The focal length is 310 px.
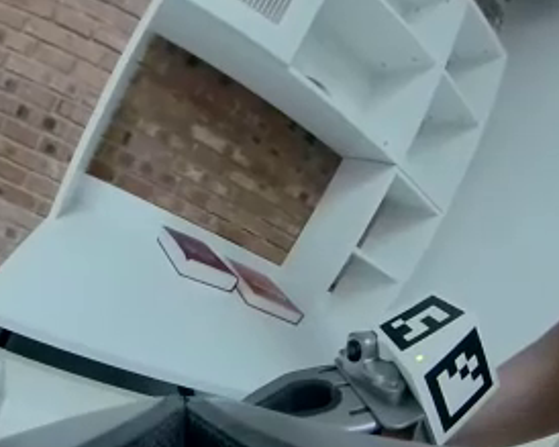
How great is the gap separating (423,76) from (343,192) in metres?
0.422

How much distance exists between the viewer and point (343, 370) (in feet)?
0.786

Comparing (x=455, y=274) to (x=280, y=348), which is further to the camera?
(x=455, y=274)

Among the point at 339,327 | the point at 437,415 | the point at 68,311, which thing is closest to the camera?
the point at 437,415

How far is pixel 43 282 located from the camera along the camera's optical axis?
302mm

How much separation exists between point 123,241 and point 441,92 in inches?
40.79

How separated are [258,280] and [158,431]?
0.824 meters

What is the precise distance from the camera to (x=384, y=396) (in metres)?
0.195

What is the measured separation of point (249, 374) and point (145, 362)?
17.6cm

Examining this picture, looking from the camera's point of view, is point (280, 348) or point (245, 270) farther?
point (245, 270)

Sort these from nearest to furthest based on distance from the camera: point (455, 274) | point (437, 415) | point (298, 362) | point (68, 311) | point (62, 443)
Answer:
point (62, 443), point (437, 415), point (68, 311), point (298, 362), point (455, 274)

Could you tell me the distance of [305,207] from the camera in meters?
1.126

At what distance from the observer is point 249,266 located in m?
1.006

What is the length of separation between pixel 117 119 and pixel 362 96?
2.576 feet

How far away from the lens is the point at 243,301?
74.7 cm

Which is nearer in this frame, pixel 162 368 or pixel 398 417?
pixel 398 417

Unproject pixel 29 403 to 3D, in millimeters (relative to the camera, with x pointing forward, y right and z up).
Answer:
(305, -348, -266)

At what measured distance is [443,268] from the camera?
1.237m

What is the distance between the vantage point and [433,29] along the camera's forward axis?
0.927m

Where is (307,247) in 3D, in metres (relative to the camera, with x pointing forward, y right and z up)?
(1.006, 0.088, -0.077)

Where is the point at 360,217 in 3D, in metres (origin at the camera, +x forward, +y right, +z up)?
(0.889, 0.224, 0.018)

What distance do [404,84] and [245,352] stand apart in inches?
35.28

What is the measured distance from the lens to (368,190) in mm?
907
